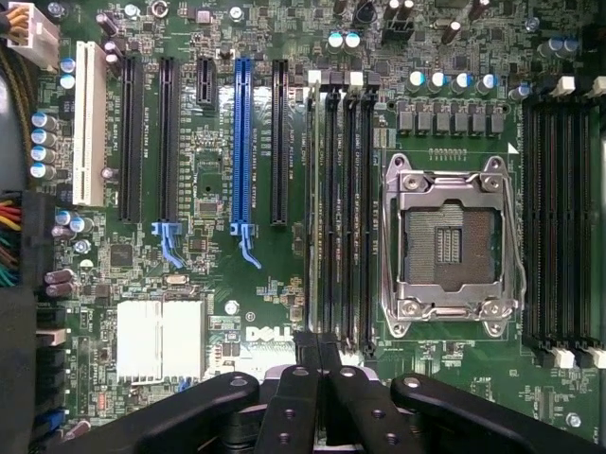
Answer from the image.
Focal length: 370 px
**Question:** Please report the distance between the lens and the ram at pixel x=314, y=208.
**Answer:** 20.5 centimeters

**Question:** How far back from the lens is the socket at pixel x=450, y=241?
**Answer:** 21.0 centimeters

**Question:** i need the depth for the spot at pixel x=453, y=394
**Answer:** 9.5 centimeters

